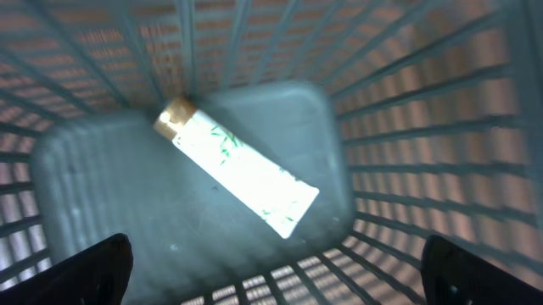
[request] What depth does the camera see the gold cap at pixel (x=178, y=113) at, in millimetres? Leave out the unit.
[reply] 295
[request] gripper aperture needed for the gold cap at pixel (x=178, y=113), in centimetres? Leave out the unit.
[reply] 2.6
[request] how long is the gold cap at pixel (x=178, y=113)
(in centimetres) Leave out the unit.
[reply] 4.5
